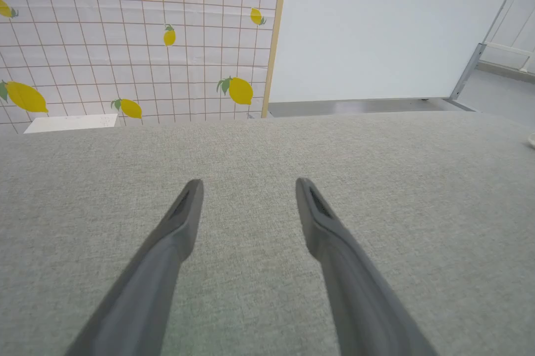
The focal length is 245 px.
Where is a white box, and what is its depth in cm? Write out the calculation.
Position in the image: (69, 123)
Edges: (29, 125), (116, 119)
Apparent span = √((116 - 29)² + (125 - 119)²) = 87 px
Real span ≈ 23.0 cm
Depth = focal length × real span / apparent span = 245 × 23.0 / 87 = 64.8 cm
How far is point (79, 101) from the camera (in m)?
0.68
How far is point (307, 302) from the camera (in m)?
0.12
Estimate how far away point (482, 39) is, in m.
1.12
